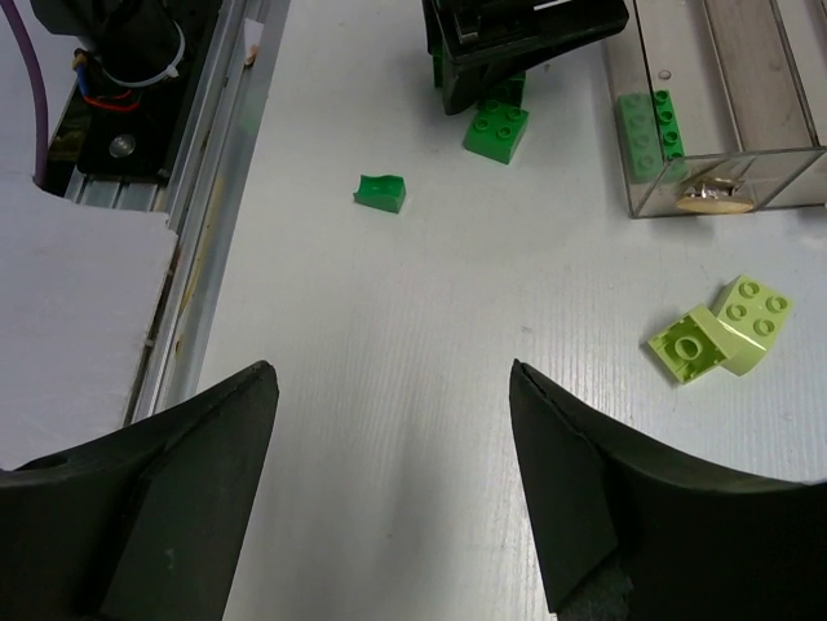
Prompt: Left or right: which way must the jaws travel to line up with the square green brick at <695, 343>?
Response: My answer: right.

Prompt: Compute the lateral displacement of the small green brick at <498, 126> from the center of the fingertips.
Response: Something like 2.4 inches to the right.

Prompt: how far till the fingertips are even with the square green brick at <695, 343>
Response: Approximately 3.2 inches.

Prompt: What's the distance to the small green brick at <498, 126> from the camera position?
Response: Looks like 13.2 inches.

